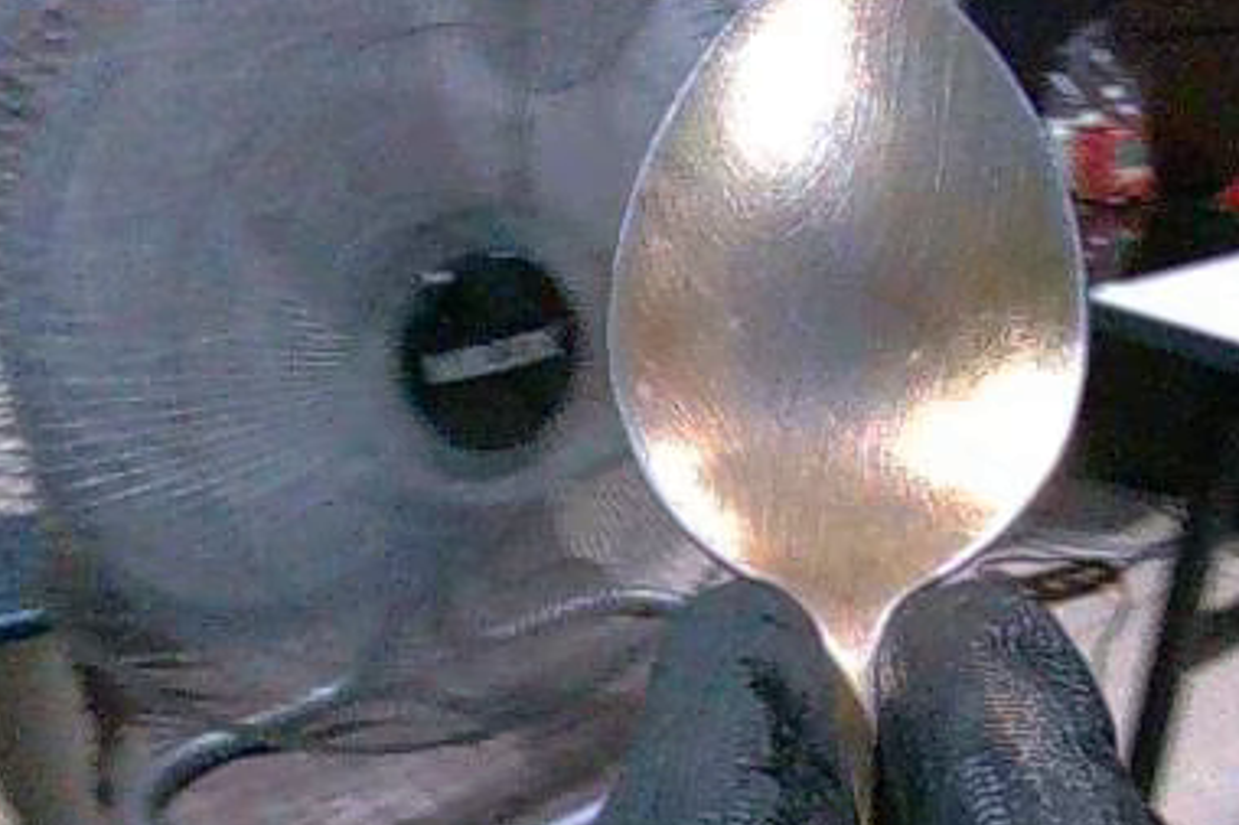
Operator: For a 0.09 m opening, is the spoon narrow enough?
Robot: yes
